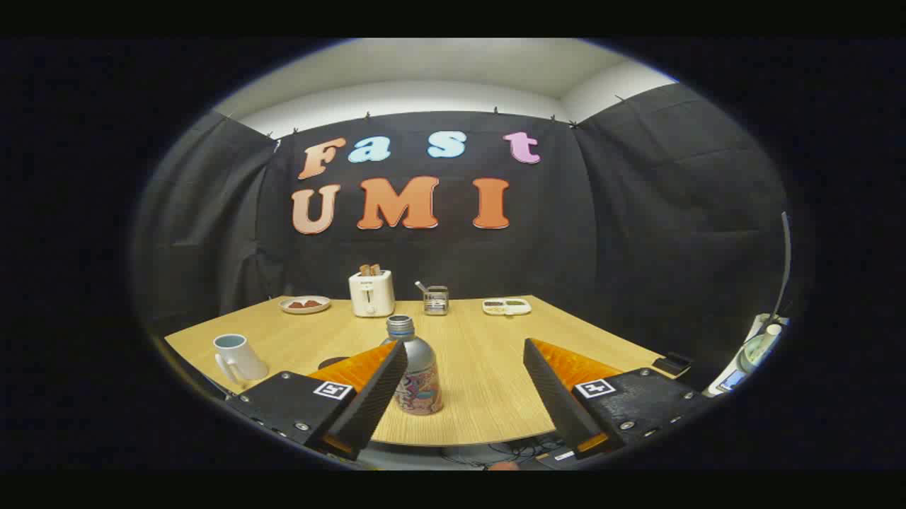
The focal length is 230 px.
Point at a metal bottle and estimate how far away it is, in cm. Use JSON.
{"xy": [416, 371], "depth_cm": 21.1}
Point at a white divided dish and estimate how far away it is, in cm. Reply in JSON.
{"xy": [507, 306], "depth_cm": 74.7}
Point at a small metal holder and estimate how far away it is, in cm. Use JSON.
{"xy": [434, 300], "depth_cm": 72.6}
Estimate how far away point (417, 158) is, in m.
0.983
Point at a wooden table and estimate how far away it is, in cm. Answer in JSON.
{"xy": [489, 367], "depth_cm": 38.0}
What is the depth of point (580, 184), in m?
0.985
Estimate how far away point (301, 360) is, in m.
0.347
